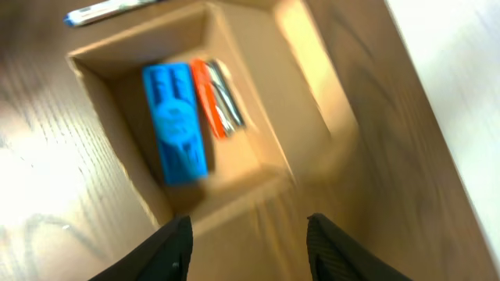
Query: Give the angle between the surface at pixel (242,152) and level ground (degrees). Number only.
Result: 3
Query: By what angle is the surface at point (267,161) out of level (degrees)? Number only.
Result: 89
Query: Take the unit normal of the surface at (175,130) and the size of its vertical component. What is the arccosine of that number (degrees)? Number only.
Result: 1
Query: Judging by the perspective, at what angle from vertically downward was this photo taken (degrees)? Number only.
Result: 13
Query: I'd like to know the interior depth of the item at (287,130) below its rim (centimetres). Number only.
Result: 9.5
